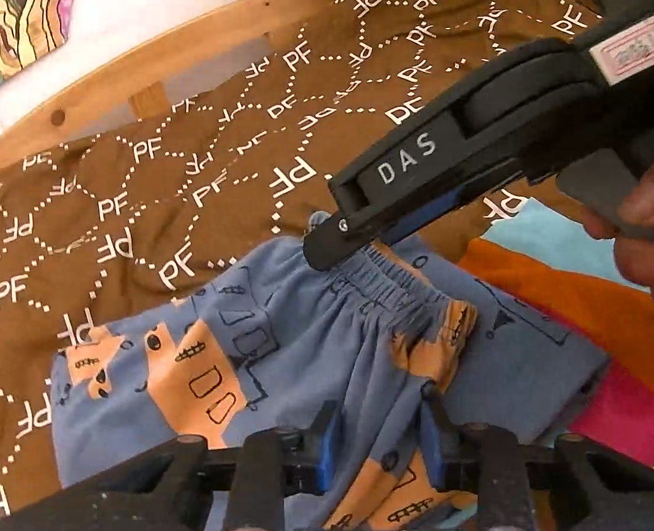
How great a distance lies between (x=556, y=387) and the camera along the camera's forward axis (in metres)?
0.144

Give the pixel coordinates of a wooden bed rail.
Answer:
(137,65)

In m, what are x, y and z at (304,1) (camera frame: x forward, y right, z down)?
(0.496, -0.039, -0.341)

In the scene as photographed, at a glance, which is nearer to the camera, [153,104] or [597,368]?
[597,368]

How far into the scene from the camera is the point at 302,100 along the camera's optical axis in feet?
1.395

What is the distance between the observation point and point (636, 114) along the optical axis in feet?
0.330

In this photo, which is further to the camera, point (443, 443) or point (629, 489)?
point (443, 443)

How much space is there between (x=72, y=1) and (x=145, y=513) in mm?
618

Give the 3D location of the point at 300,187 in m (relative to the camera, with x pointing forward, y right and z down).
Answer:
(0.292, -0.018, -0.052)

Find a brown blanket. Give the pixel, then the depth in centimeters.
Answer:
[137, 189], 40.5 centimeters

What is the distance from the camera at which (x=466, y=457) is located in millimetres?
88

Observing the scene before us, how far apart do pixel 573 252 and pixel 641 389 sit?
0.289 feet

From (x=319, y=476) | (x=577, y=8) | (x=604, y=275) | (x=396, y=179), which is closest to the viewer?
(x=319, y=476)

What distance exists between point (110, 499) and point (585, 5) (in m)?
0.446

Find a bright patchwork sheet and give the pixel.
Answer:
(642, 308)

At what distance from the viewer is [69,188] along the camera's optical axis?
39.7 centimetres

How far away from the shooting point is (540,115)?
0.094m

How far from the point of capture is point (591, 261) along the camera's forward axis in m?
0.194

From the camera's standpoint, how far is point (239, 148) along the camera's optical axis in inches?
14.99

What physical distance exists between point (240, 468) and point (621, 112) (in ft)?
0.437
